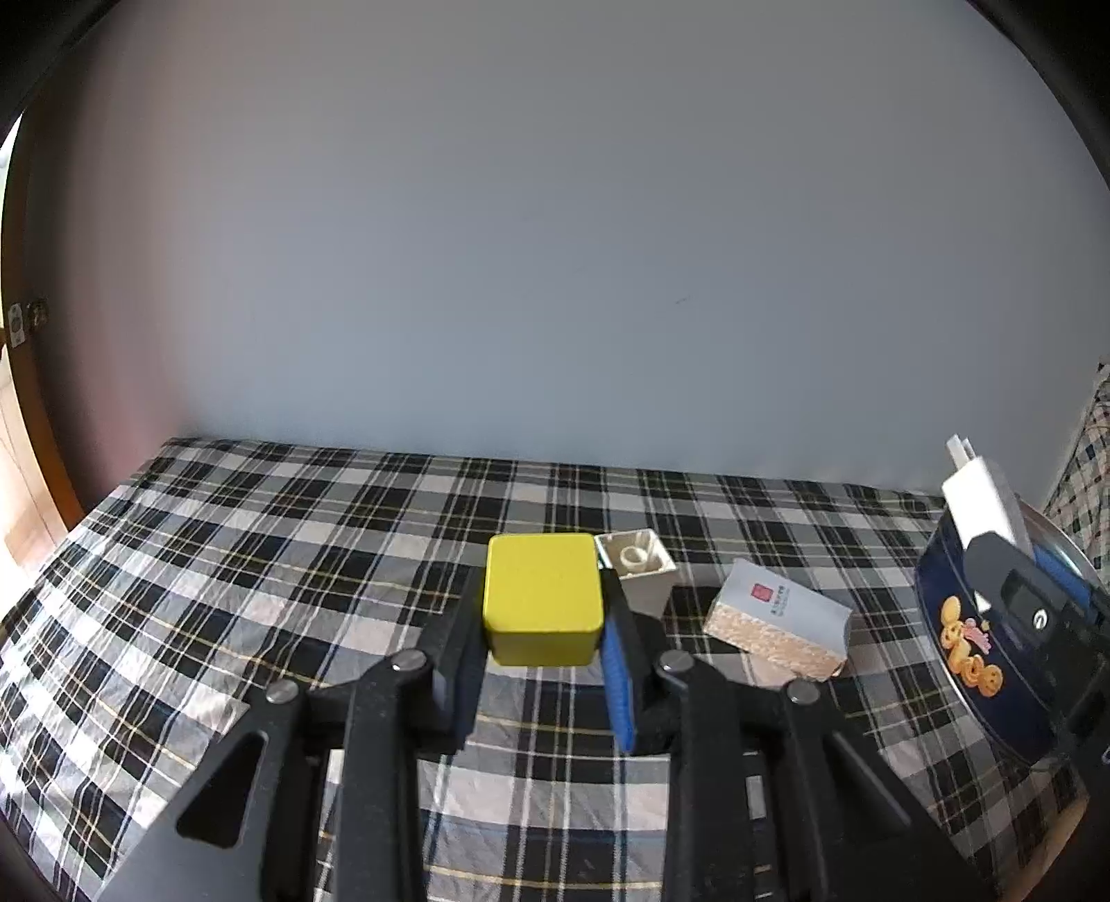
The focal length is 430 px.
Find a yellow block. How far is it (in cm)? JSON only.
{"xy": [541, 606], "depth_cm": 9.7}
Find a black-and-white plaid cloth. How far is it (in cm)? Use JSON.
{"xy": [241, 565], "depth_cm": 21.4}
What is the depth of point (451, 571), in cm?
23.2
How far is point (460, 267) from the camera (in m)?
0.276
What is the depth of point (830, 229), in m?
0.230
